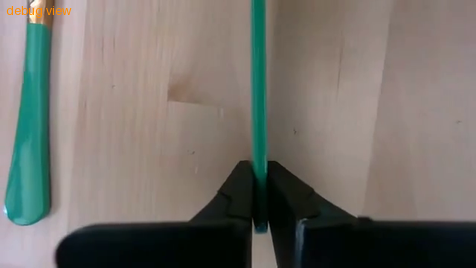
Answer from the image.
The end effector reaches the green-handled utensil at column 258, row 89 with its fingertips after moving 0.1 in left, 1.5 in up and 0.1 in back.
